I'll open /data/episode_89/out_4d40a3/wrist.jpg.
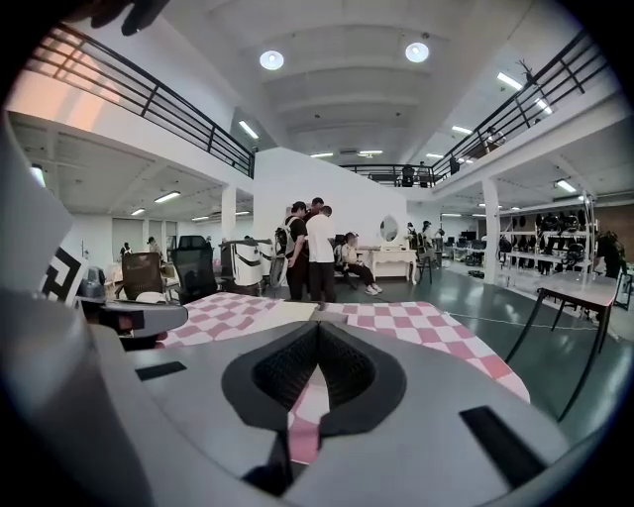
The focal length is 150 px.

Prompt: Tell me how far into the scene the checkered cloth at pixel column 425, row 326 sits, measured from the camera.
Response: 0.41m.

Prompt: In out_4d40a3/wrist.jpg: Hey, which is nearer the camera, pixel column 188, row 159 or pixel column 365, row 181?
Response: Pixel column 188, row 159.

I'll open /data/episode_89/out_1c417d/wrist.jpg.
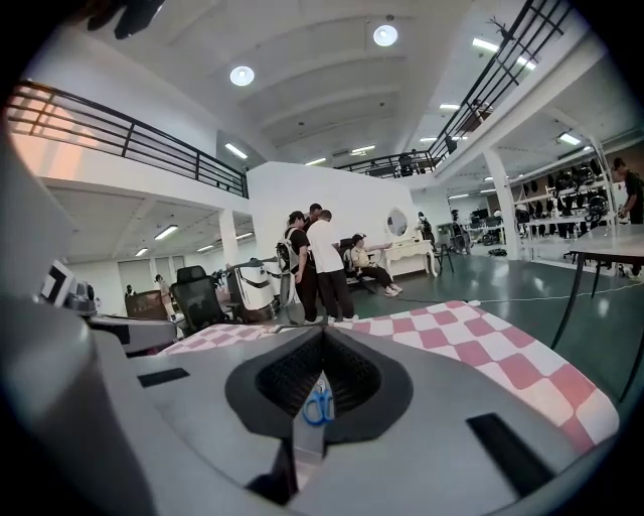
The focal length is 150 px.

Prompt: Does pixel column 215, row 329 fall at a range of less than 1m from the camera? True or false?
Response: True.

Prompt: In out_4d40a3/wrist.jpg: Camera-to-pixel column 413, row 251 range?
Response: 2.88m.

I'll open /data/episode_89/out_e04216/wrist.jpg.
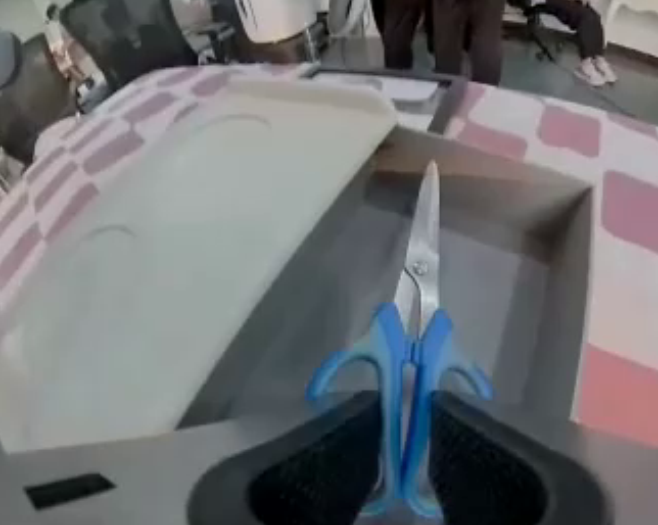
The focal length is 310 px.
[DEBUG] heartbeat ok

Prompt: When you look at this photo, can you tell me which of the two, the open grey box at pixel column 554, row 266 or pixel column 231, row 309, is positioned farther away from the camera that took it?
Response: The open grey box at pixel column 554, row 266.

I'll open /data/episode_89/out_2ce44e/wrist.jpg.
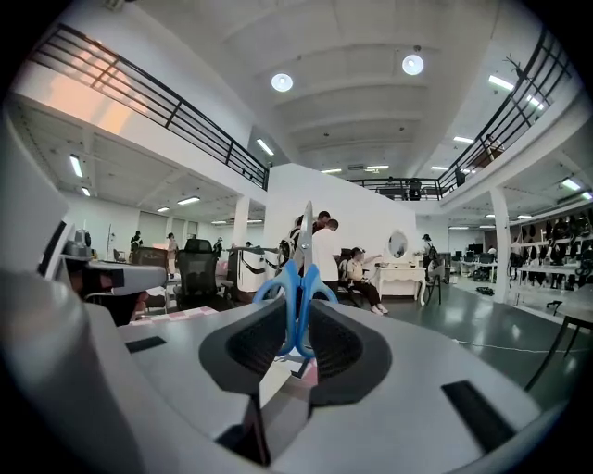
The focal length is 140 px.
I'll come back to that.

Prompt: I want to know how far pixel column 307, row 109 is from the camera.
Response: 4.28m.

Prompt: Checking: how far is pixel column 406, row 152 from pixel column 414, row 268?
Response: 5.98m.

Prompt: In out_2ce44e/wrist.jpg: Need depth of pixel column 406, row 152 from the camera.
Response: 5.09m.

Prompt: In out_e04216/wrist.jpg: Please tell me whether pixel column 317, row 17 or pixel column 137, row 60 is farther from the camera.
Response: Pixel column 317, row 17.

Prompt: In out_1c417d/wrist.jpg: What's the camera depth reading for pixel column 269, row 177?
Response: 3.70m.

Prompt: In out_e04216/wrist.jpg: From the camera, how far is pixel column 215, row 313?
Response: 0.12m.

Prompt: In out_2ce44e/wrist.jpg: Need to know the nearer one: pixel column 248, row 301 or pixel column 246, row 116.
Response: Pixel column 248, row 301.

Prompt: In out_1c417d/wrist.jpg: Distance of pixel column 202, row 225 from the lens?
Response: 4.11m.

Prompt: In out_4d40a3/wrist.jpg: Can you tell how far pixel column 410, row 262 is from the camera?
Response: 2.99m.

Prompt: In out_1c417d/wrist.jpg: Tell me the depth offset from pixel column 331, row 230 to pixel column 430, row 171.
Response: 2.31m.

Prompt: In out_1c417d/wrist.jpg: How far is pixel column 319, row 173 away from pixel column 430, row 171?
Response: 3.89m.

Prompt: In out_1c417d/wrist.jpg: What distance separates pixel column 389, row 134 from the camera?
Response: 5.71m.

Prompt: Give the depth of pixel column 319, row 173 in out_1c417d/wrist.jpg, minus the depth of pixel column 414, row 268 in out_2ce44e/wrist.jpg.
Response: 1.05m.

